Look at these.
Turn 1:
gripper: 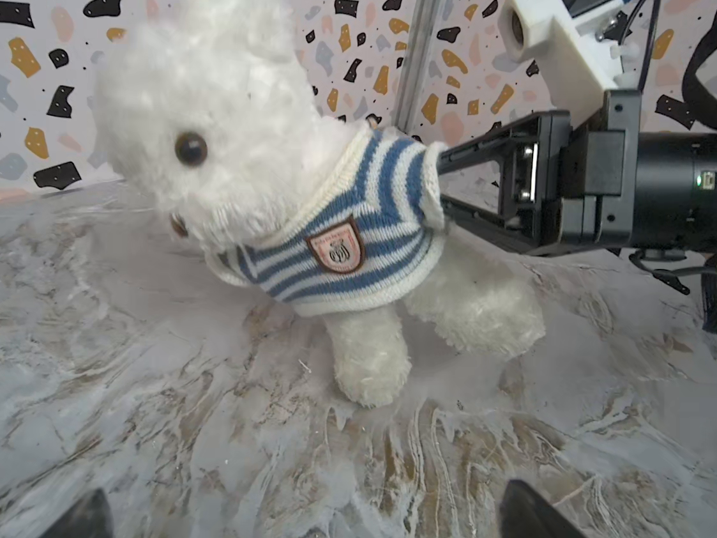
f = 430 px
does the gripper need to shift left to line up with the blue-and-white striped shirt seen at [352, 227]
no
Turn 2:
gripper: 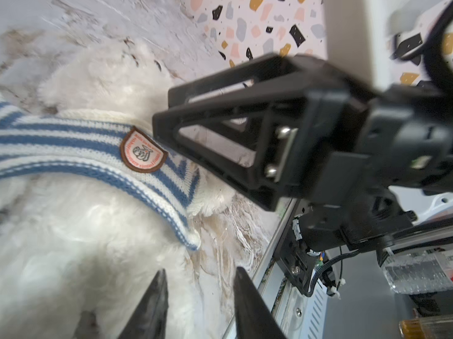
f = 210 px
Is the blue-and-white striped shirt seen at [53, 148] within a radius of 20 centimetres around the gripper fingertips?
yes
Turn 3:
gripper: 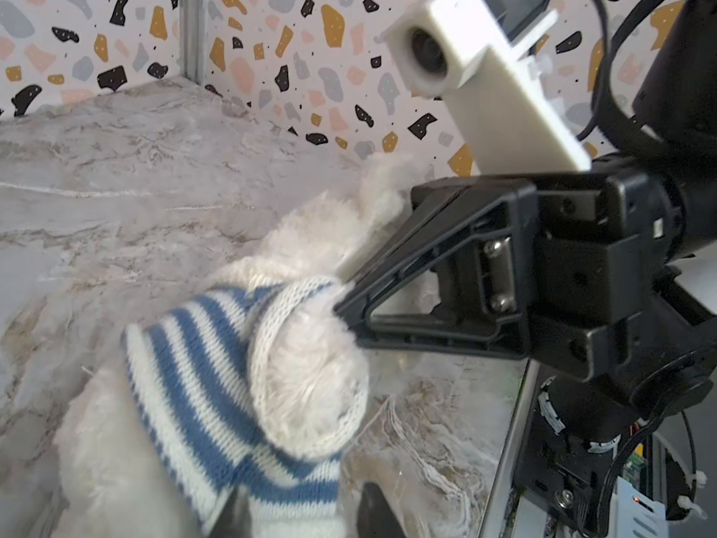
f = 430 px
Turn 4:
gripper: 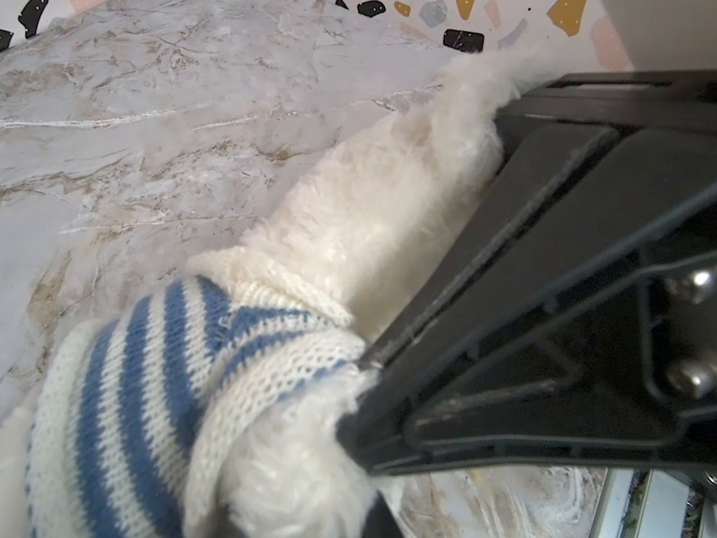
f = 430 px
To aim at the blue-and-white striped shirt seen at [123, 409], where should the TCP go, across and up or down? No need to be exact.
left by 4 centimetres, then up by 1 centimetre
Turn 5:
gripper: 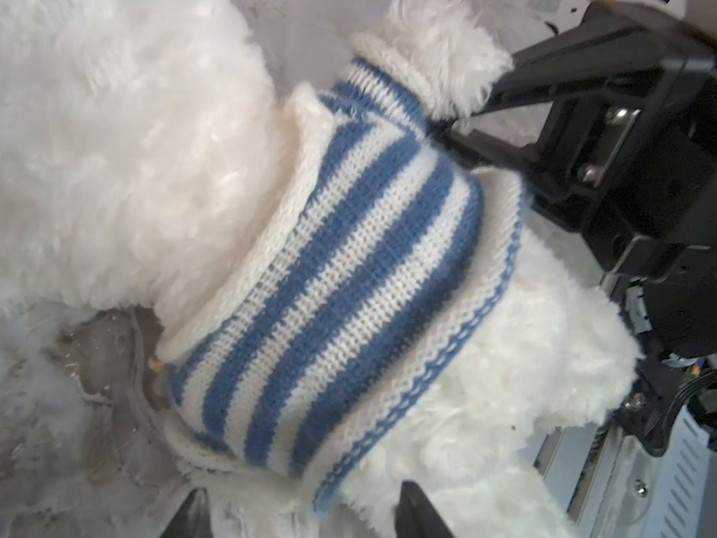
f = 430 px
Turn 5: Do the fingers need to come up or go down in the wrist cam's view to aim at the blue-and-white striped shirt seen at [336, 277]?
up
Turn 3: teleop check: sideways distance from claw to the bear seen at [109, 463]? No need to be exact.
left by 7 centimetres
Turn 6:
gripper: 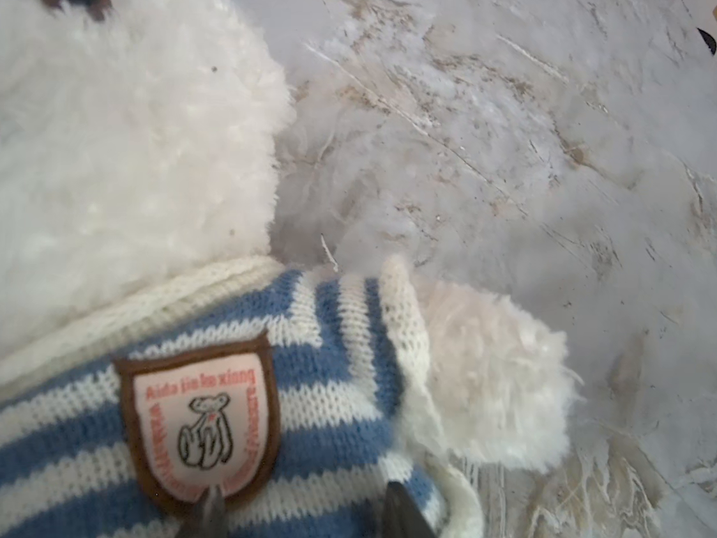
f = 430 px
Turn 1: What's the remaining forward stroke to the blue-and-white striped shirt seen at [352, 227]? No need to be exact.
17 centimetres
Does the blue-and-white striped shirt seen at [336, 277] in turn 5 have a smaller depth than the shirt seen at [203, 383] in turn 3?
yes
